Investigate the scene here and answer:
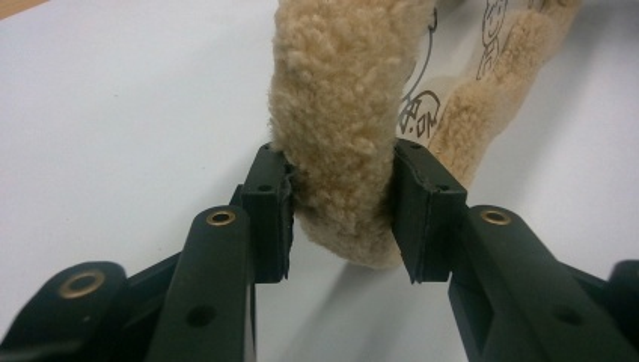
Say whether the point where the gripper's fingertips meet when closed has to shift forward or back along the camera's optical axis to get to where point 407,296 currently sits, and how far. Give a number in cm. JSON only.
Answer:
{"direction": "forward", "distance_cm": 2.9}

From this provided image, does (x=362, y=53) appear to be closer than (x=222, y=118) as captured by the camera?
Yes

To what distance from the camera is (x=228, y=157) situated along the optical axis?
18.0 centimetres

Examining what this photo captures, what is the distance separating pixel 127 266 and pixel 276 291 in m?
0.067

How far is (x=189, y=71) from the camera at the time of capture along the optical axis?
22.8 centimetres

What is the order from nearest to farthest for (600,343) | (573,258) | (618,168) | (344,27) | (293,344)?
(600,343) < (344,27) < (293,344) < (573,258) < (618,168)

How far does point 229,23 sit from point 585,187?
27.2 centimetres

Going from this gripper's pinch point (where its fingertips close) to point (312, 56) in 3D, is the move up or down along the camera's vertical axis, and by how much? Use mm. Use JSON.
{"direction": "up", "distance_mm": 26}

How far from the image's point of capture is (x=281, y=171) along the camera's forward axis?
0.291 feet

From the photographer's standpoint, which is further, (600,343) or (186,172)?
(186,172)

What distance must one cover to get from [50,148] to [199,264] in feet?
0.587

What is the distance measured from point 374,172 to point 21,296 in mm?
152

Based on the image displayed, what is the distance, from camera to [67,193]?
0.538 ft

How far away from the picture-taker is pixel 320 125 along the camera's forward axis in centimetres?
8.6

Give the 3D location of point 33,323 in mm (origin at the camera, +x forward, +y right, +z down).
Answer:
(51, -45, 22)

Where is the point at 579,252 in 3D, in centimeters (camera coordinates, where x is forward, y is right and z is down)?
(15.0, 12.0, 3.3)

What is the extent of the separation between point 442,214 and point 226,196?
0.114m

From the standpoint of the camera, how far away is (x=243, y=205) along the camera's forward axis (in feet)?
0.260

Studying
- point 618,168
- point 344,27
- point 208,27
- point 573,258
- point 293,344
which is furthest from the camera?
point 208,27

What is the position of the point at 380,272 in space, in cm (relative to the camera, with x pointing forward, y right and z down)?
(14.2, 2.6, 4.0)

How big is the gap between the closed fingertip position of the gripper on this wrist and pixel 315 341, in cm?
6.9

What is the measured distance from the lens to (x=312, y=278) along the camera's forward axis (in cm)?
14.0

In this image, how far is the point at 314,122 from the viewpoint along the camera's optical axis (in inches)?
3.41

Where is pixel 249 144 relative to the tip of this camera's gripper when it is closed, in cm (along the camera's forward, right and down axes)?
(7.9, -4.5, -1.7)

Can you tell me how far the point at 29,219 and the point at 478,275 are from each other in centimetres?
19.2

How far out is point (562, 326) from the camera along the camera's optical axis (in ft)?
0.164

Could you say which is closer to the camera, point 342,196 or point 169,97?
point 342,196
